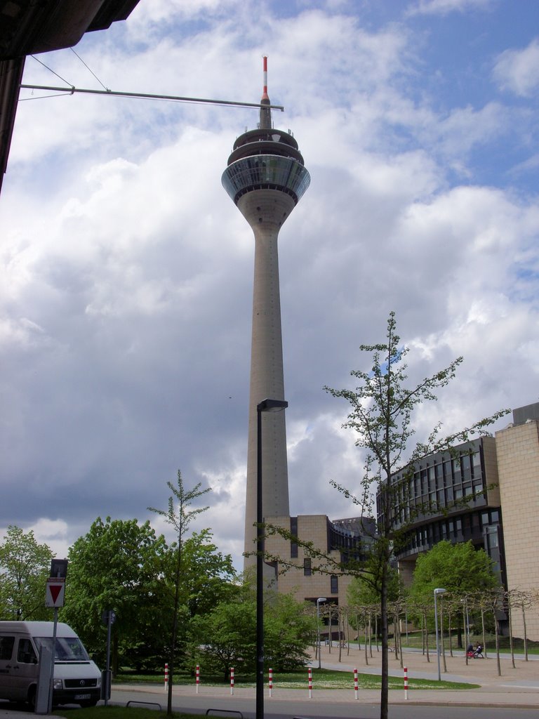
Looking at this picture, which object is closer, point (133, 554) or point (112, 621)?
point (112, 621)

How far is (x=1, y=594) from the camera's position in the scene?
45562 mm

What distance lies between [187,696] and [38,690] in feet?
34.8

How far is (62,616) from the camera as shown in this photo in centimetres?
3291

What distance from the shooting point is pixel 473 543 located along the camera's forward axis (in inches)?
3066

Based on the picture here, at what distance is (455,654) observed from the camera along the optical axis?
192 ft

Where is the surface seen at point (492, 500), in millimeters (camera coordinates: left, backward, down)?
(-22746, -73750, 14364)

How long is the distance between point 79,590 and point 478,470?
54024mm

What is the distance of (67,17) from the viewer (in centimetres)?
771

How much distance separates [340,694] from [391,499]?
1527 centimetres

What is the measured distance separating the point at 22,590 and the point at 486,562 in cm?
4151

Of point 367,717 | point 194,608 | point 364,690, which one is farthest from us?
point 194,608

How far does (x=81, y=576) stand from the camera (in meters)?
32.9

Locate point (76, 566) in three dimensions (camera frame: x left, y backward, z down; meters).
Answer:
(8.97, -33.53, 9.59)

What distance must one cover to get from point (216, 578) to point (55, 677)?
504 inches

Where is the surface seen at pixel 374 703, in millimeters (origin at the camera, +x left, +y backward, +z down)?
(-3349, -23062, 10989)

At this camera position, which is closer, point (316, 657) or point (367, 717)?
point (367, 717)

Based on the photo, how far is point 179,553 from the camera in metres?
20.6

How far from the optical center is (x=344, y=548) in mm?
15719

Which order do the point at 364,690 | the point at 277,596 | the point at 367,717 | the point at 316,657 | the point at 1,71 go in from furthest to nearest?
the point at 316,657 → the point at 277,596 → the point at 364,690 → the point at 367,717 → the point at 1,71

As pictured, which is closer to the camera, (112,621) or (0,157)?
(0,157)

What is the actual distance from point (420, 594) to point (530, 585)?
11800mm

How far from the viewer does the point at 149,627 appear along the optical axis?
32.1 meters
